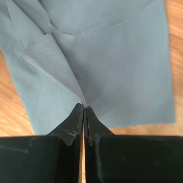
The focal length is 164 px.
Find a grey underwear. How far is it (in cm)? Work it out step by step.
Location: (115, 76)
Endpoints: (8, 67), (169, 55)
Span in the image = √((169 - 8)² + (67 - 55)²) = 161 px
Physical span ≈ 19.9 cm
Distance from the camera = focal length · physical span / span in the image = 164 · 19.9 / 161 = 20.3 cm
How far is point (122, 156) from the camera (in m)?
0.032
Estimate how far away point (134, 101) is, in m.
0.182
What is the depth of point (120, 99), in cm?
18.6
